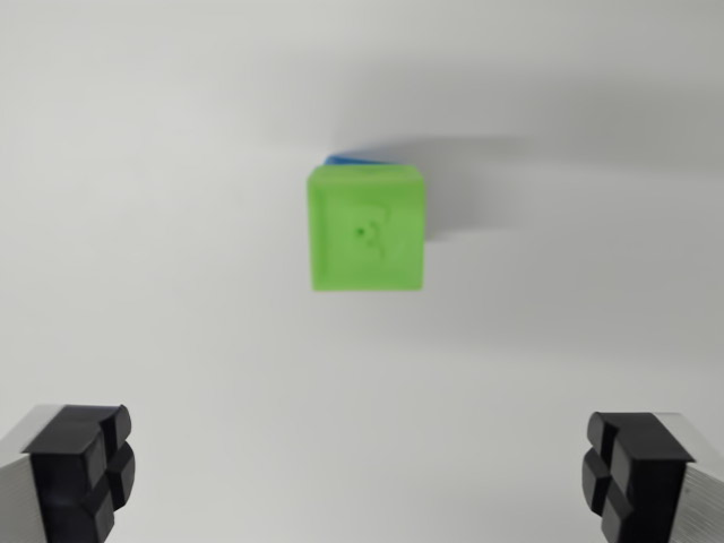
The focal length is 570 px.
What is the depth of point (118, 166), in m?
0.367
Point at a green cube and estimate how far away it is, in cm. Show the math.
Pixel: (365, 208)
Edges: (310, 227), (423, 227)
Size in pixels = 423 - 310 = 113 px
Real size ≈ 5.3 cm
Distance from the camera = focal length · real size / size in pixels = 570 · 5.3 / 113 = 26.7 cm
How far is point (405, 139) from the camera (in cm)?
36.0
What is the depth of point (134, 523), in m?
0.443
